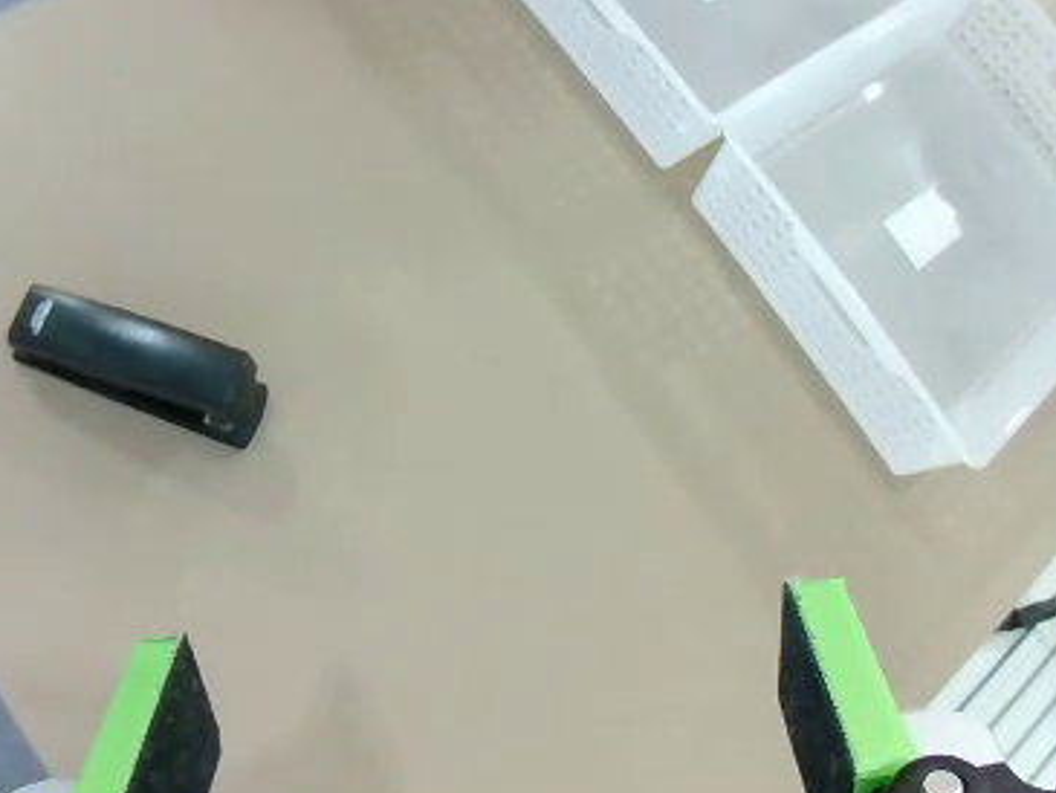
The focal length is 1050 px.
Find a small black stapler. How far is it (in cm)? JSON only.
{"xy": [166, 371], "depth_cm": 43.3}
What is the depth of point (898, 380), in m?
0.480
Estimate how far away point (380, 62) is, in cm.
56.3
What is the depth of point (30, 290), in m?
0.454
